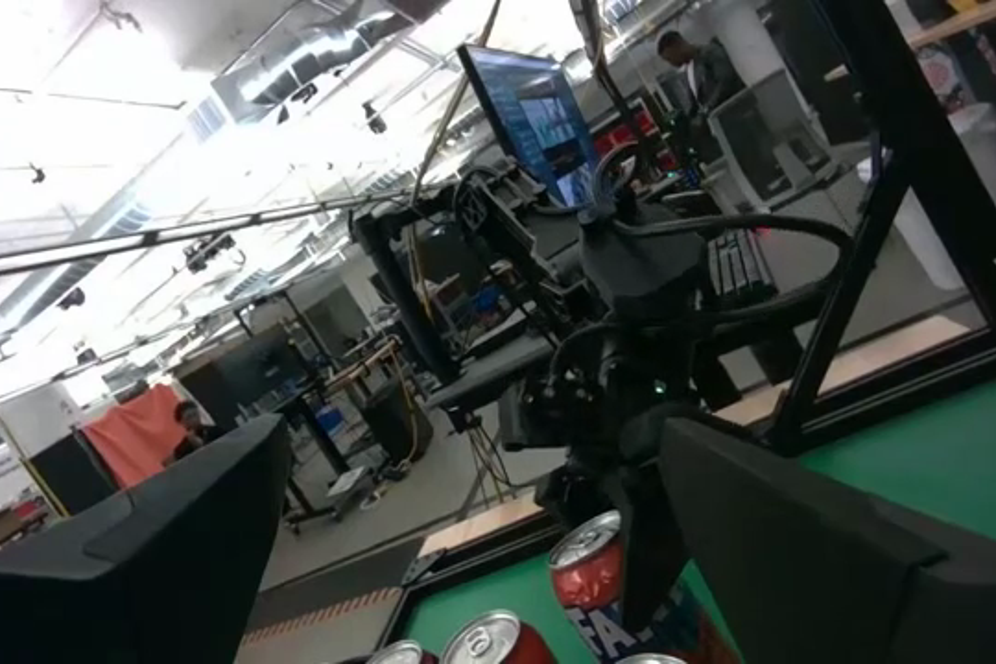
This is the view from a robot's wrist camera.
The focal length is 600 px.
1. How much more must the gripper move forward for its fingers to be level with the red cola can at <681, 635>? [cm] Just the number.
13.7
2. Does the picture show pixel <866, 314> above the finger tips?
yes
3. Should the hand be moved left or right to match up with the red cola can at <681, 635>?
right
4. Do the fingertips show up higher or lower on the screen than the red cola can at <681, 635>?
higher
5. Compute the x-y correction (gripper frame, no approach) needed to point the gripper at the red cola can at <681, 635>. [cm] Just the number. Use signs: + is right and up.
[12.2, -19.1]
